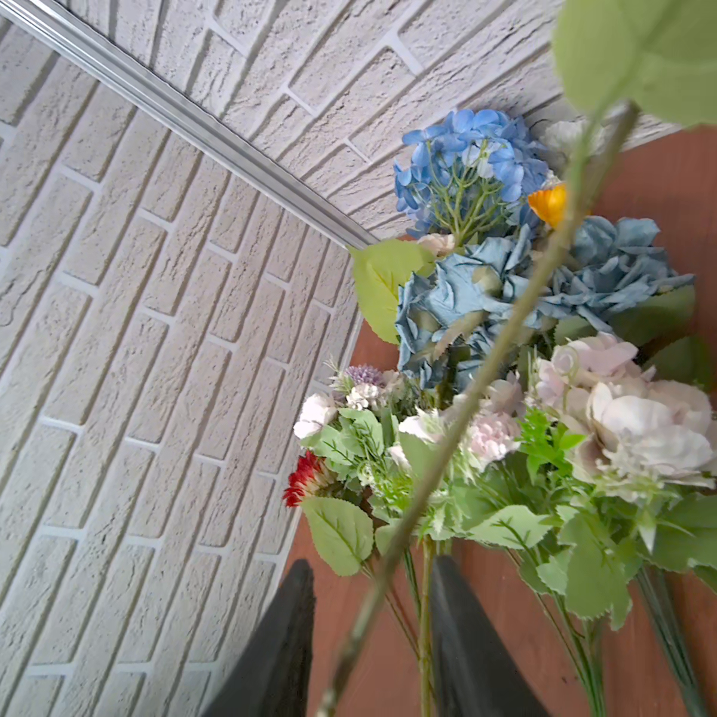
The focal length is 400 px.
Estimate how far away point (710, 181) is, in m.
0.306
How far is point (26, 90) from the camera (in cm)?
48.0
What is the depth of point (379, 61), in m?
0.414
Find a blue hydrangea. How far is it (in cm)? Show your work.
Pixel: (475, 170)
Endpoints: (395, 193), (538, 157)
Apparent span = √((538 - 395)² + (193 - 157)²) = 147 px
Physical span ≈ 15.6 cm
Depth = focal length · physical span / apparent span = 400 · 15.6 / 147 = 42.4 cm
